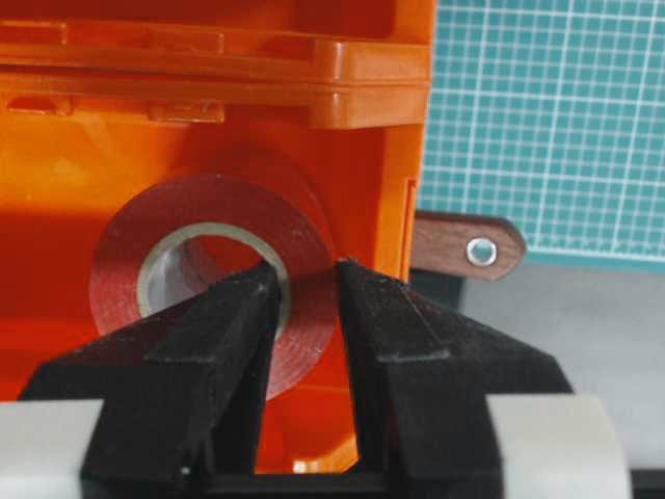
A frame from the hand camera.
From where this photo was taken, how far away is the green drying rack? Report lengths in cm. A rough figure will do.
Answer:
I can't see the green drying rack here.
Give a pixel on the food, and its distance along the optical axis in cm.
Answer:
I can't find the food in this picture.
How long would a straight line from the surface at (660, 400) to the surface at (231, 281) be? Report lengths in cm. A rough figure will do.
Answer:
Around 45 centimeters.
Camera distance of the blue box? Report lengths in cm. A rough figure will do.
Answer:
No blue box in view, so I can't say.
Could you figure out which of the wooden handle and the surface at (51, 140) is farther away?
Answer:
The wooden handle.
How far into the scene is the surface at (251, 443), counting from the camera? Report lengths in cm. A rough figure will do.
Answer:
Around 13 centimeters.
